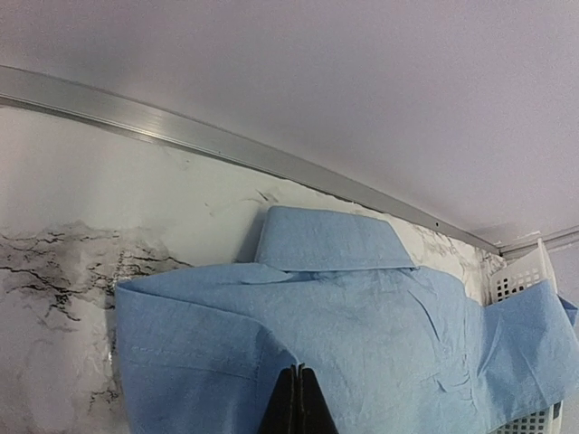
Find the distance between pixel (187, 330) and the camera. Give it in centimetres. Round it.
about 12 centimetres
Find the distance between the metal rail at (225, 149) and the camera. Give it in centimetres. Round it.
about 18 centimetres
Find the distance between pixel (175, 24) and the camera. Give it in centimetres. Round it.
about 11 centimetres
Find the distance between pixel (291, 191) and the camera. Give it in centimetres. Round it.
about 20 centimetres
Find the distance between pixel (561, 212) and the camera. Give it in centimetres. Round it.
about 37 centimetres
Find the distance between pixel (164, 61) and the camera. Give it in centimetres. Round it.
about 13 centimetres
